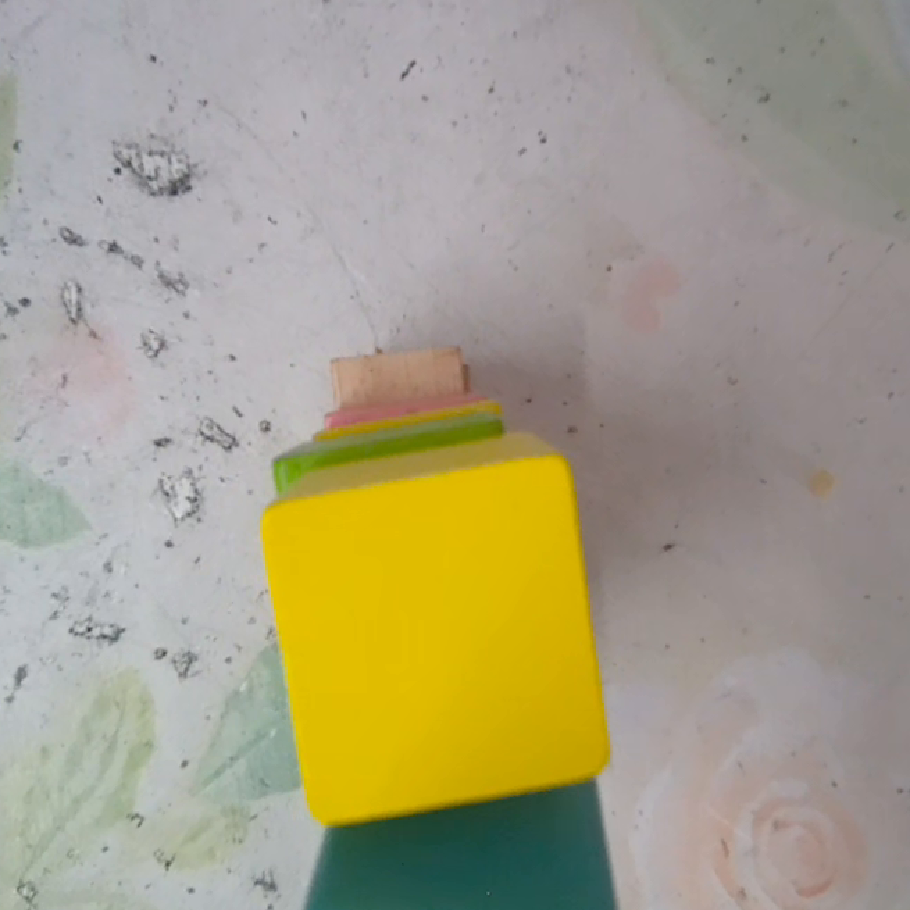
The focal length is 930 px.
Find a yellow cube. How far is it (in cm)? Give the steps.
Pixel: (427, 584)
Edges: (283, 654), (587, 602)
Size in pixels = √((587 − 283)² + (654 − 602)²) = 308 px
Actual size ≈ 2.9 cm
Distance = focal length × actual size ÷ size in pixels = 930 × 2.9 ÷ 308 = 8.8 cm
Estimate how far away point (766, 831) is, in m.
0.23
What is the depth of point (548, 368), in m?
0.22
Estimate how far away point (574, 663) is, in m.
0.09
